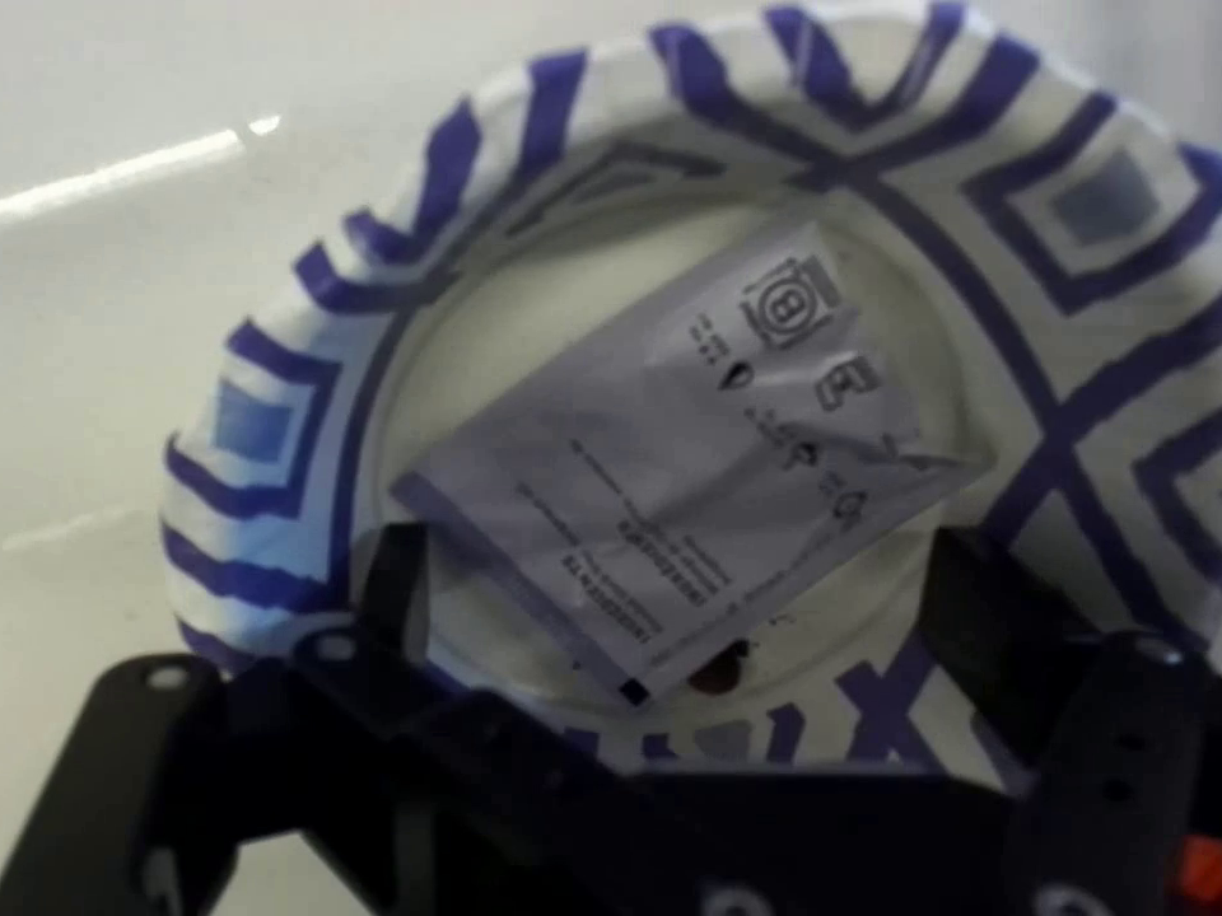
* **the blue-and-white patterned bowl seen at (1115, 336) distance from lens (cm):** 11.6
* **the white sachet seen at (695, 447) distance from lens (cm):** 14.9
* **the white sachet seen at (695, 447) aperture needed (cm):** 7.0
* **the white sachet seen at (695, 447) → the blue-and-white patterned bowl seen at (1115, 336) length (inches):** 2.3
